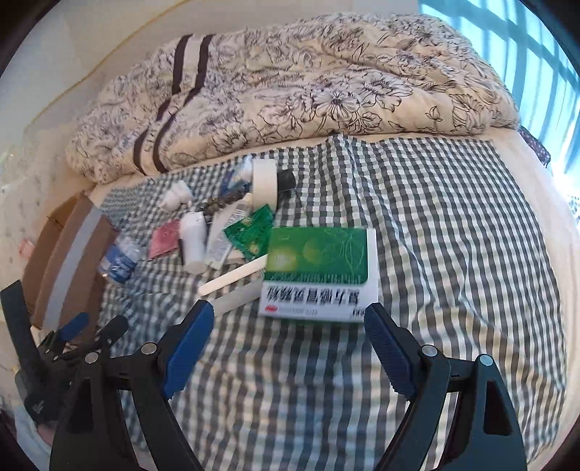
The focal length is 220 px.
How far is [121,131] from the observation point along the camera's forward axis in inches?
21.88

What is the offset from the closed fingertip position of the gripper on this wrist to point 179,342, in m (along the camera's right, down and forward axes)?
(-0.042, 0.001, -0.058)

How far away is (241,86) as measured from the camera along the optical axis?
1.691 feet

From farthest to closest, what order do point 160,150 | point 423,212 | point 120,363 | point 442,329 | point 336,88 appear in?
point 160,150
point 336,88
point 423,212
point 442,329
point 120,363

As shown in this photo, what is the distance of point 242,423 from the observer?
0.16 metres

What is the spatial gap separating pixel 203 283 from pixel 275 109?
1.105 feet

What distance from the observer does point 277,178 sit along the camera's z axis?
273mm

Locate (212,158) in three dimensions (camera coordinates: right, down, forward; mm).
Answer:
(-168, -187, 451)

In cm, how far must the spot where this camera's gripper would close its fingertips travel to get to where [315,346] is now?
9.8

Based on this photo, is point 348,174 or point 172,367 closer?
point 172,367

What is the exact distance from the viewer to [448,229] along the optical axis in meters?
0.23

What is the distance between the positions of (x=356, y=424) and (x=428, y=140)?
418 millimetres

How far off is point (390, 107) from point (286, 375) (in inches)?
16.57

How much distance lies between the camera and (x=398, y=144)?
0.32 m

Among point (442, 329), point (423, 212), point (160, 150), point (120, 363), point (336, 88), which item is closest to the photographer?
point (120, 363)

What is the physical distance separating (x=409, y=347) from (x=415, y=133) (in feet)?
1.25

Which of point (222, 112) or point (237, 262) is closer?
point (237, 262)

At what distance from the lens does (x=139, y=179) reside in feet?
1.68

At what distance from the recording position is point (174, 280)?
284mm

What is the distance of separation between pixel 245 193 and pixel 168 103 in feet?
1.83

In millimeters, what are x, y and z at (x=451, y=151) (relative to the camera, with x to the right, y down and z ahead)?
(278, -157, 285)

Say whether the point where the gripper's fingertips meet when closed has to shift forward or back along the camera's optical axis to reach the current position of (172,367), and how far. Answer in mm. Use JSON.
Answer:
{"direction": "back", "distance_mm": 68}

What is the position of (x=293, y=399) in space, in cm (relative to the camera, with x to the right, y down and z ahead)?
(0.5, 14.5, 17.0)

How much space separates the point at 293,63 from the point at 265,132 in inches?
11.98

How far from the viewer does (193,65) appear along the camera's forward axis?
1.728 ft

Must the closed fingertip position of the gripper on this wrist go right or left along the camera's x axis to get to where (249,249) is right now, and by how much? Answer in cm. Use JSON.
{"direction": "left", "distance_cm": 4.7}

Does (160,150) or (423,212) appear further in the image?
(160,150)
